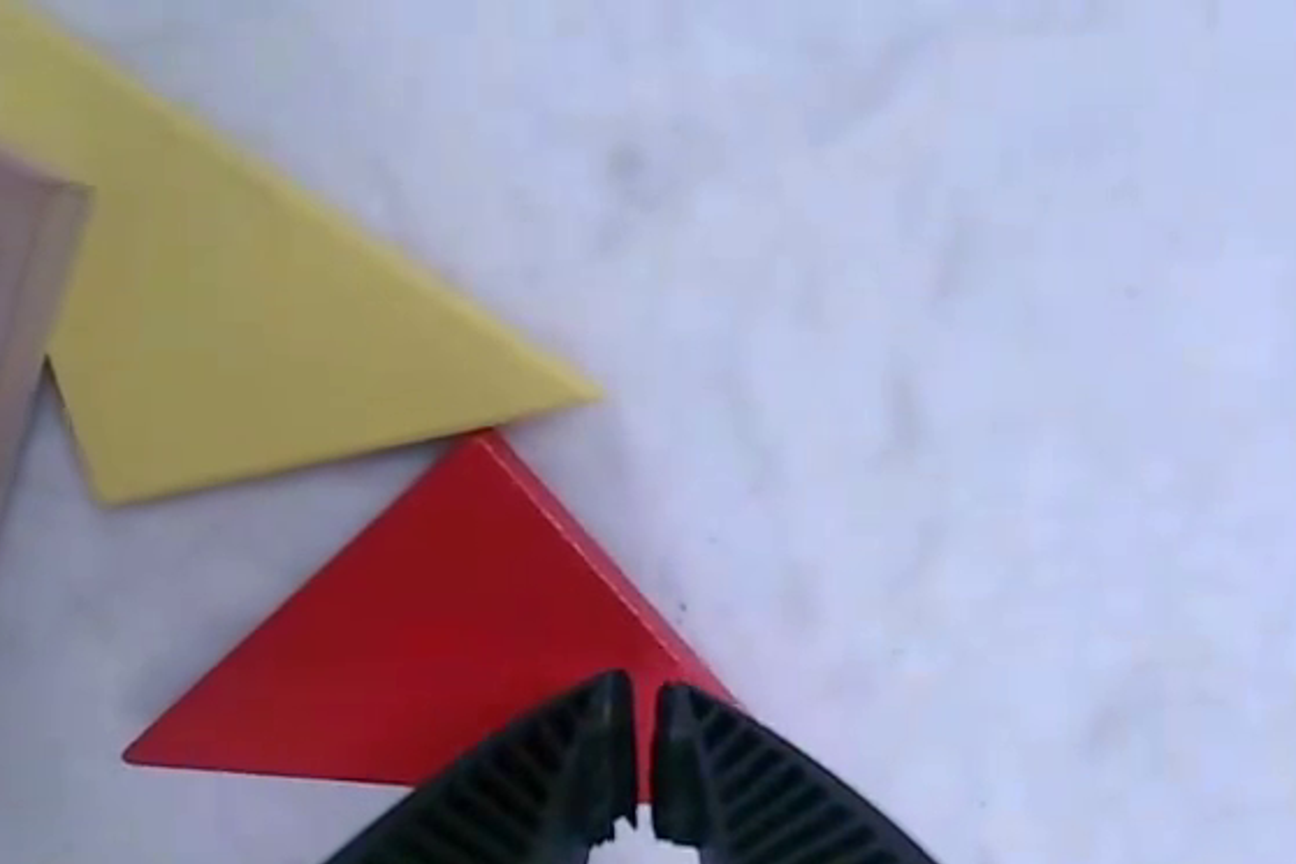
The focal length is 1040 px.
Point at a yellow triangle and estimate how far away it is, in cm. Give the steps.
Location: (242, 337)
Opposite edges: (90, 470), (283, 178)
Apparent size = √((283 − 90)² + (470 − 178)²) = 350 px
True size ≈ 4.6 cm
Distance from the camera = focal length × true size ÷ apparent size = 1040 × 4.6 ÷ 350 = 13.7 cm
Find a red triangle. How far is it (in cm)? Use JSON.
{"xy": [474, 603], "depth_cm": 13.7}
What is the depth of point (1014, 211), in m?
0.132
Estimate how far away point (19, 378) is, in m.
0.136
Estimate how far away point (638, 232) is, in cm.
13.4
